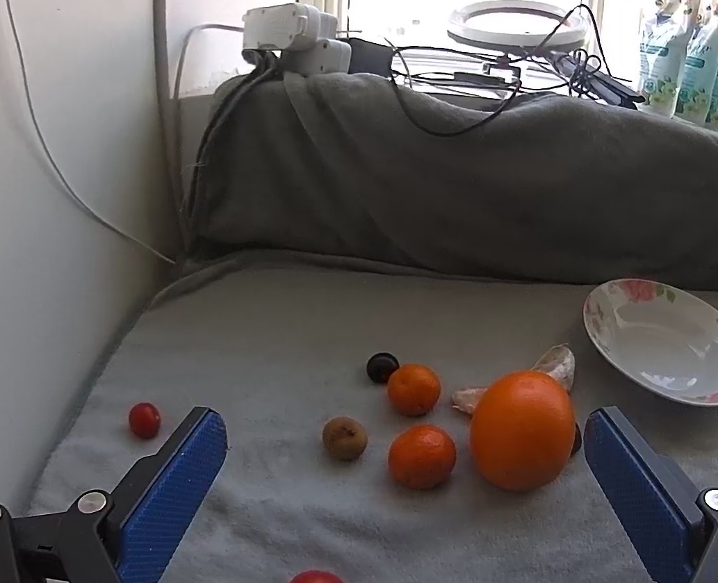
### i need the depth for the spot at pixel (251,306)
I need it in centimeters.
about 39.9 centimeters

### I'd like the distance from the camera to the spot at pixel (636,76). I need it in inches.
about 19.0 inches

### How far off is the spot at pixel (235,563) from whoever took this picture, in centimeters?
about 19.5 centimeters

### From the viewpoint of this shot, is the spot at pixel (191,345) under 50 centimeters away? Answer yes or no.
yes

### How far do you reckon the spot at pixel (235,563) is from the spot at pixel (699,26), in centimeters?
about 81.1 centimeters

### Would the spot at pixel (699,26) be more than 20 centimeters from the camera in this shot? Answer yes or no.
yes

